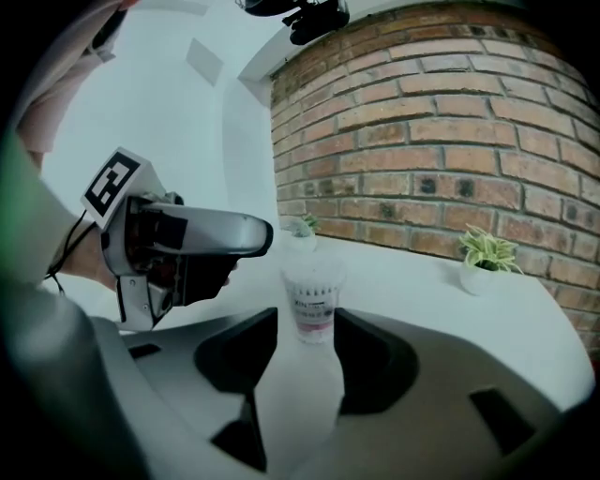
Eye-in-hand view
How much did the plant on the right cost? I can't tell the plant's price from the photo.
Tell me the distance from the viewpoint to the container at <314, 301>. 0.099 m
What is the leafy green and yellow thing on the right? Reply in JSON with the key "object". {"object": "potted plant"}
From the camera, how far is pixel <357, 304>? 0.169 m
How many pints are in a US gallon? There are 8 US pints in a US gallon.
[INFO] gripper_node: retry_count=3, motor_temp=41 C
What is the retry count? The retry count is 3.
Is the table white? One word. Yes
Is it the case that pixel <297, 240> is closer to the camera than pixel <299, 295>? Yes or no? No
